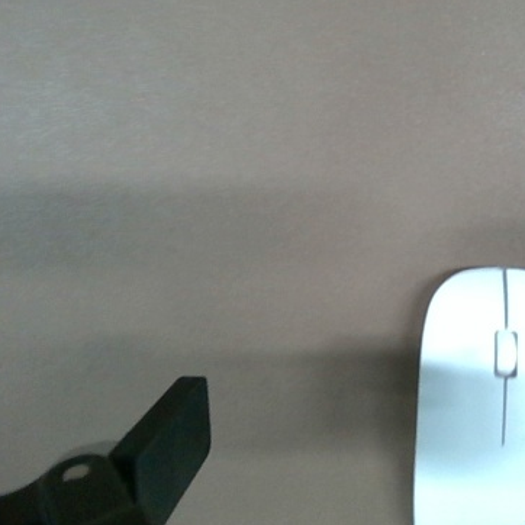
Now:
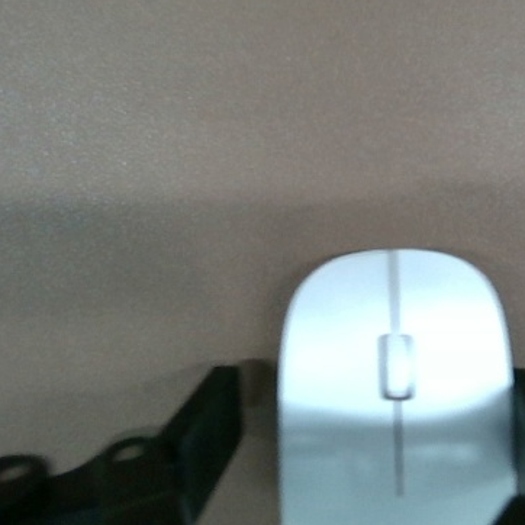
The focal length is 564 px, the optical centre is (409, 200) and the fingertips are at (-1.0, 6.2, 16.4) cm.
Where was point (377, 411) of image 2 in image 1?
[489, 384]
